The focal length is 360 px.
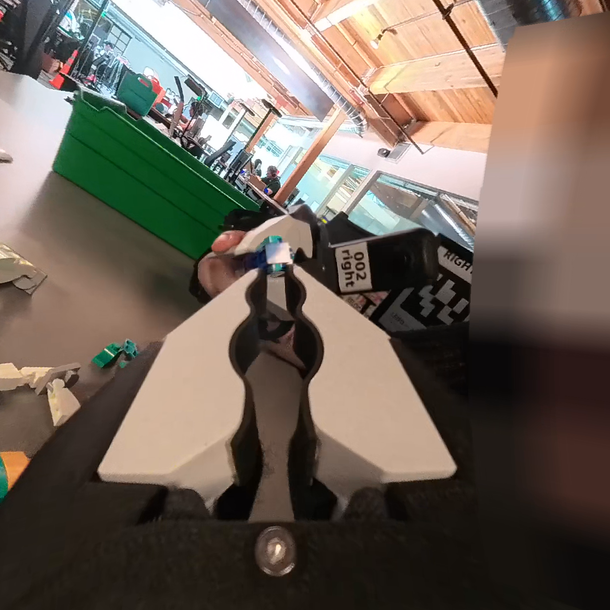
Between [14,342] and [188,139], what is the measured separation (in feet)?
15.34

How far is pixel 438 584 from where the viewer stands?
0.158 ft

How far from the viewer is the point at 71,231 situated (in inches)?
12.90

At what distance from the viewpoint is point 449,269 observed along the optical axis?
954 millimetres

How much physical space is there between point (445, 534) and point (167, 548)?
0.04 metres

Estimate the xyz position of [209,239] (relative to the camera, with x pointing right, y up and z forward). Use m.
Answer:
(-0.135, 0.092, 0.491)

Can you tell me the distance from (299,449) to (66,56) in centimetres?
598.9

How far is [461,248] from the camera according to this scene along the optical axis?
94.9cm

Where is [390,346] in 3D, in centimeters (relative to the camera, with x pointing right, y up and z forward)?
(2.2, -1.1, 9.5)

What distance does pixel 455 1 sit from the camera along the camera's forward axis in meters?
3.42

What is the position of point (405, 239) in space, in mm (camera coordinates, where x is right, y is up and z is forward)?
(76, 50, 280)

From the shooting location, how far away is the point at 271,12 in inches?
187.17

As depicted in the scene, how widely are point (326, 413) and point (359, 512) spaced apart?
21 millimetres

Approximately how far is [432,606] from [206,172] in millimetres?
678

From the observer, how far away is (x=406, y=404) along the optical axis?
0.08m

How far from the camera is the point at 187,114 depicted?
468.1cm

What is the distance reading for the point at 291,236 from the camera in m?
0.21

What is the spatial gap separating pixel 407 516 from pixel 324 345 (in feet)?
0.14
